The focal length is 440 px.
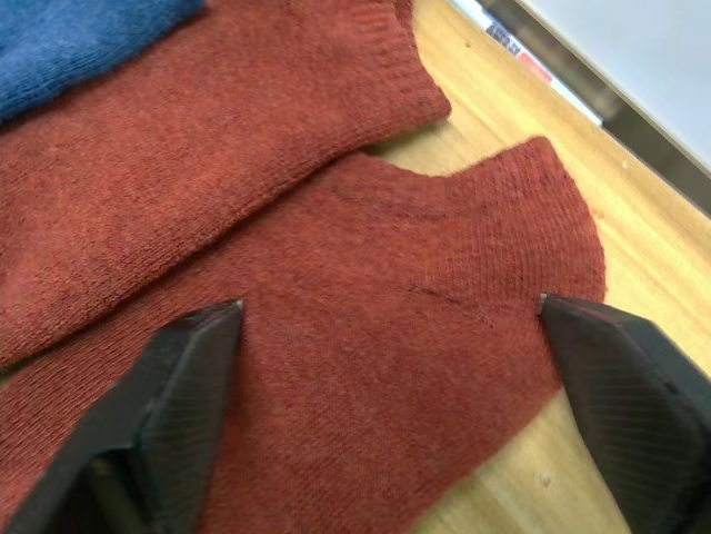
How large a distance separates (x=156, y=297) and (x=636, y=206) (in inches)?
5.34

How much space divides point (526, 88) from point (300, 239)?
9.2cm

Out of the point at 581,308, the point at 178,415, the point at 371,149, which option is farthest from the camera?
the point at 371,149

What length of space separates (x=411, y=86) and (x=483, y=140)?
2.8cm

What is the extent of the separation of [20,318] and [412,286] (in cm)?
8.8

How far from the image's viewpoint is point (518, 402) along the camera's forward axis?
9.8cm

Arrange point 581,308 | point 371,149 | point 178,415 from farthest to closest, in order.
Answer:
point 371,149 → point 581,308 → point 178,415

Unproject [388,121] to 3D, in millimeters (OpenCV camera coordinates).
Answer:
(9, -40, 122)

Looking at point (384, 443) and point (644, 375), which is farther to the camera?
point (384, 443)

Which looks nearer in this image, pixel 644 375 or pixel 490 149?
pixel 644 375

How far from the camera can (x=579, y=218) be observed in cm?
11.5

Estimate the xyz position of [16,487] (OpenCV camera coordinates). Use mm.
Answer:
(-69, 45, 87)

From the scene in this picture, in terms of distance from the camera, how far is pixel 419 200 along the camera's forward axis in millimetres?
117

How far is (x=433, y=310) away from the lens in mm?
105

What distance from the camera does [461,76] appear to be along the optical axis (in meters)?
0.14

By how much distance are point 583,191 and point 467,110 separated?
0.141ft

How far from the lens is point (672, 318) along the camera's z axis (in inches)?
4.56

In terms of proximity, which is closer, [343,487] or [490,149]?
[343,487]

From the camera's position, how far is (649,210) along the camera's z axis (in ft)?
0.42

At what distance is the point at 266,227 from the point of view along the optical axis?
111 millimetres

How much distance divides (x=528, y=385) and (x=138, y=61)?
5.20 inches

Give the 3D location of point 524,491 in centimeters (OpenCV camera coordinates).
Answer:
(3.8, 5.1, 9.6)

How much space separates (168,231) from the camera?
100 mm
